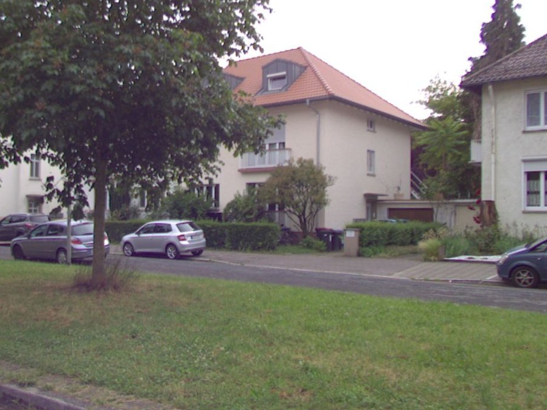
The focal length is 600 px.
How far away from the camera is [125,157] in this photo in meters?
13.1

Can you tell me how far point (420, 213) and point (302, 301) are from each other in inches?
928

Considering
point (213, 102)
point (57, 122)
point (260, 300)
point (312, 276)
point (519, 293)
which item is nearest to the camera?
point (57, 122)

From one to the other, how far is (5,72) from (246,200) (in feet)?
68.9

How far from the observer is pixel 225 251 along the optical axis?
26.8 metres

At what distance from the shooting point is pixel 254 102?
38.6 feet

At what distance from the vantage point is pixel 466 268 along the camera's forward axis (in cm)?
2088

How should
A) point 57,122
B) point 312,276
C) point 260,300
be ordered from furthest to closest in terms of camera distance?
point 312,276 → point 260,300 → point 57,122

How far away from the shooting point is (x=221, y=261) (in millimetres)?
23501

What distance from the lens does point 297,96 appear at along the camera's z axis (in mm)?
29794

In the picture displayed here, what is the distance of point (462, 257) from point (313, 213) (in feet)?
21.9

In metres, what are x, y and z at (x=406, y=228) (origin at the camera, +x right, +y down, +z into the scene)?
(5.64, 0.96, 27.27)

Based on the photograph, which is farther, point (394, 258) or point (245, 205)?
point (245, 205)

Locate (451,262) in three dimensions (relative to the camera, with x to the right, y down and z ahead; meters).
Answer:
(6.02, 1.92, 21.98)

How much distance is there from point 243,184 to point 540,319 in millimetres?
22034

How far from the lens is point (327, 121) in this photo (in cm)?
2929

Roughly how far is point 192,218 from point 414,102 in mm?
21395

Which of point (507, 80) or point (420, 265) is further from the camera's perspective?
point (507, 80)

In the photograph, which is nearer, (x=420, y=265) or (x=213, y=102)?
(x=213, y=102)

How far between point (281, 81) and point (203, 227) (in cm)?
1044

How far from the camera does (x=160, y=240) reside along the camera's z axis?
23.3 m

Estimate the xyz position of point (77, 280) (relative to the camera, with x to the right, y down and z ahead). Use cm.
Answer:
(-447, 167, 1315)

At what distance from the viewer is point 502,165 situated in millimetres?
24874
